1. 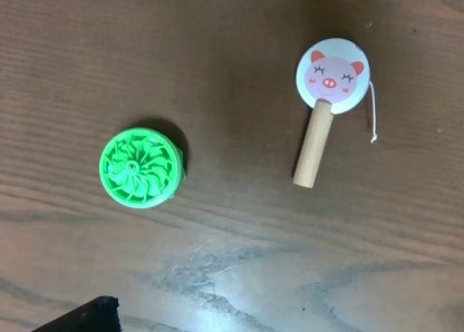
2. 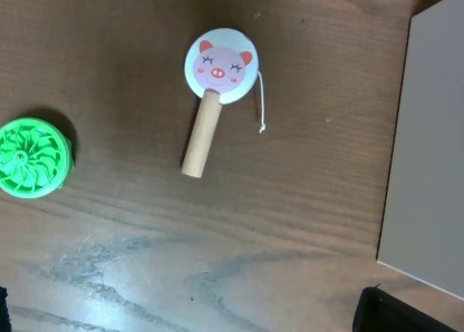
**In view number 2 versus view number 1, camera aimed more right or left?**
right

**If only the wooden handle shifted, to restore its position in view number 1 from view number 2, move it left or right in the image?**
right

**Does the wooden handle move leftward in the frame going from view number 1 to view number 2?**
yes

